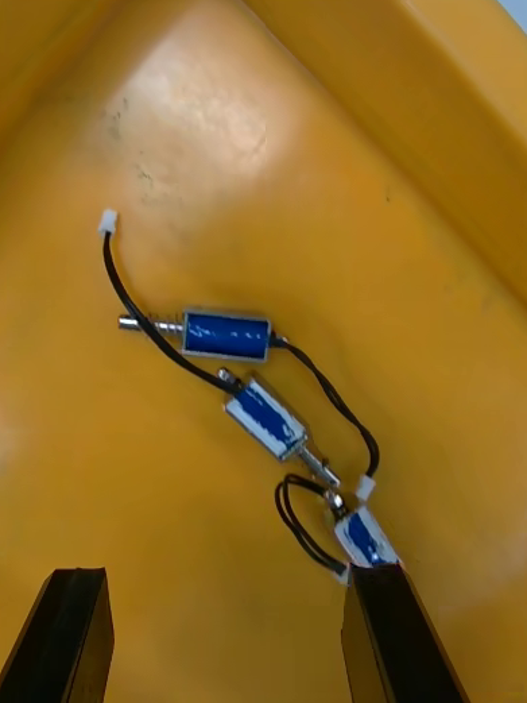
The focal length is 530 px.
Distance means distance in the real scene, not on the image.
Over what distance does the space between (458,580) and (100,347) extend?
0.167m

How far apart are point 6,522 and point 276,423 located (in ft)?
0.375

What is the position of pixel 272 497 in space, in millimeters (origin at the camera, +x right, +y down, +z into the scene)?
(3, 56, 206)

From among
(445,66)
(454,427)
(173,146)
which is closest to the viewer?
(445,66)

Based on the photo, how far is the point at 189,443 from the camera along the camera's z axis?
0.200 metres

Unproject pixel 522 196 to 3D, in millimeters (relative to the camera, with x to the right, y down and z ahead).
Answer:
(69, -41, 143)

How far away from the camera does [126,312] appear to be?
0.188 meters

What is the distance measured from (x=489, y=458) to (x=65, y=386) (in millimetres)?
162

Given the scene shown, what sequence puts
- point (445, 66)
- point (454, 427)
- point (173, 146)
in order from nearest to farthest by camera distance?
point (445, 66), point (173, 146), point (454, 427)

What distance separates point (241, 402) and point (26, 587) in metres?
0.119

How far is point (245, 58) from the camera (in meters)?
0.173

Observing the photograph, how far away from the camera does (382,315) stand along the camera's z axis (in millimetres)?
194

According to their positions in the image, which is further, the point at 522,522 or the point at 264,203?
the point at 522,522

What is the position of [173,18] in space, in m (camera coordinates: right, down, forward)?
(-0.030, -0.110, 0.169)

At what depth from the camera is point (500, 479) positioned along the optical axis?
0.209 m

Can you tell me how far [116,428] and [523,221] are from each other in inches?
5.94

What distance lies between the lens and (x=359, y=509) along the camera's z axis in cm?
19.4

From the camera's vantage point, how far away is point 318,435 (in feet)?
0.662

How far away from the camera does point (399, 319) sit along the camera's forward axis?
0.194 m

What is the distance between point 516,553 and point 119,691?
17.1 cm

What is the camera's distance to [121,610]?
0.212 metres

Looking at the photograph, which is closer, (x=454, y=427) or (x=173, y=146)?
(x=173, y=146)

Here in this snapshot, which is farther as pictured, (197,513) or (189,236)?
(197,513)
